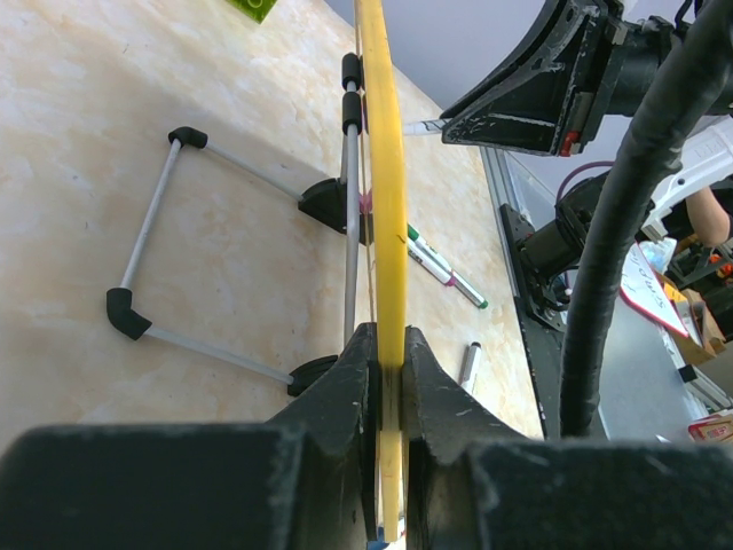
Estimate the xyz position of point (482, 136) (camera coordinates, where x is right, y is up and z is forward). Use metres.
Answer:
(0.086, 0.102, 0.362)

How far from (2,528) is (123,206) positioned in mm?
265

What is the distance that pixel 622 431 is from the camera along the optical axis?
551 mm

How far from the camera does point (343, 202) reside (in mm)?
375

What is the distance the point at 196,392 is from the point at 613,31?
31.6 centimetres

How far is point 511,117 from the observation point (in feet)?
1.143

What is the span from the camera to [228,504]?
1.27 inches

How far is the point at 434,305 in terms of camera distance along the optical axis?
433mm

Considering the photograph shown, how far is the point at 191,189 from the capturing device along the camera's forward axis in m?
0.310

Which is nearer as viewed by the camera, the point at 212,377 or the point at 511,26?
the point at 212,377

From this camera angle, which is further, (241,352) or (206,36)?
(206,36)

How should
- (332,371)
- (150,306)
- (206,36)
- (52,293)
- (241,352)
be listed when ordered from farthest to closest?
(206,36) > (241,352) > (150,306) > (52,293) > (332,371)

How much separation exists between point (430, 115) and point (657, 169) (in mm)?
651

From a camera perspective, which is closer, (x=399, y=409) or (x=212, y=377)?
(x=399, y=409)

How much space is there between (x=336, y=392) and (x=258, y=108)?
0.360m

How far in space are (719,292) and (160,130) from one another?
14.804 ft

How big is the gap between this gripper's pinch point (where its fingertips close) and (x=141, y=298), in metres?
0.153

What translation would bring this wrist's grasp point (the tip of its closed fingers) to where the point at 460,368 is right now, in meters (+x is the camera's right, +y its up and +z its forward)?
(0.072, -0.058, 0.259)

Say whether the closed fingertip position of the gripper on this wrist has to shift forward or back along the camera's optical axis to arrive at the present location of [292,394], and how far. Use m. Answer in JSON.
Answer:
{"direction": "forward", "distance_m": 0.127}

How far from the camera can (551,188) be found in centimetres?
91.0

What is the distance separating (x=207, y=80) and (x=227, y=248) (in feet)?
0.515

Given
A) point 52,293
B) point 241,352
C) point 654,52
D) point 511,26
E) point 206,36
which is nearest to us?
point 52,293

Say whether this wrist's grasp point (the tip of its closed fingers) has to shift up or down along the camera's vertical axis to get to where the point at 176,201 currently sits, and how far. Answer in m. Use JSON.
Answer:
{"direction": "up", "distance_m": 0.063}

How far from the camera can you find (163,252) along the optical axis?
0.887ft

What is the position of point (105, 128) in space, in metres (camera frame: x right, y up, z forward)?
(-0.149, 0.084, 0.289)

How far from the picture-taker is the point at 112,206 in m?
0.264

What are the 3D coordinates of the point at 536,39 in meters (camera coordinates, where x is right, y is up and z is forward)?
(0.116, 0.161, 0.331)
